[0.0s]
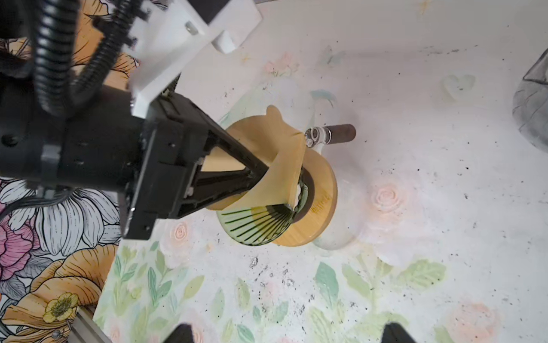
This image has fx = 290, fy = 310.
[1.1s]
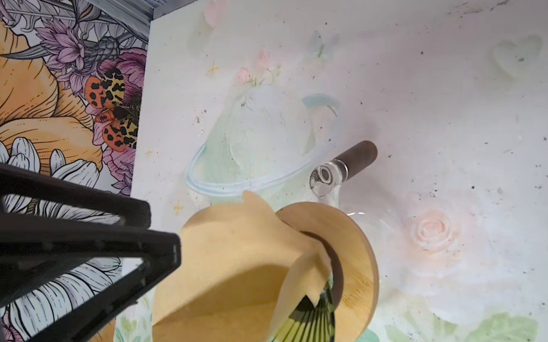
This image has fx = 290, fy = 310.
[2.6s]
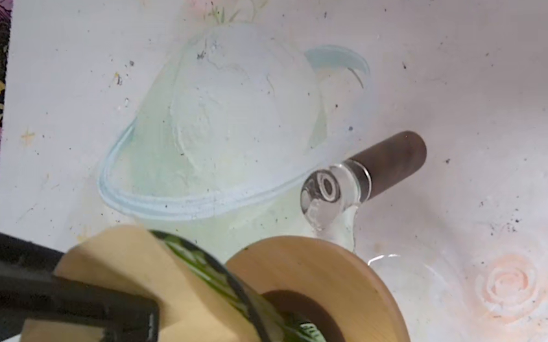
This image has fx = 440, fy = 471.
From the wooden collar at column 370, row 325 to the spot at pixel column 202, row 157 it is 0.260 m.
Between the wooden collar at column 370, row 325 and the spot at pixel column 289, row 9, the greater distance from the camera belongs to the spot at pixel column 289, row 9.
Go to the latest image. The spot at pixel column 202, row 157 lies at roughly 0.383 m from the camera.
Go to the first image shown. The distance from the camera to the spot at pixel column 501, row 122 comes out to 0.315 m.
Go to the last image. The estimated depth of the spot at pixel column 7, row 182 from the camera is 0.543 m.
